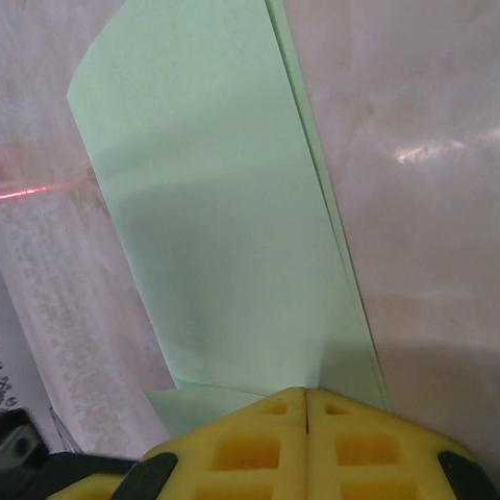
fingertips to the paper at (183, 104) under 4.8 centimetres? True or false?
False.
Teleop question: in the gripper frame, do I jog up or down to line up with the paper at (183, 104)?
Up.
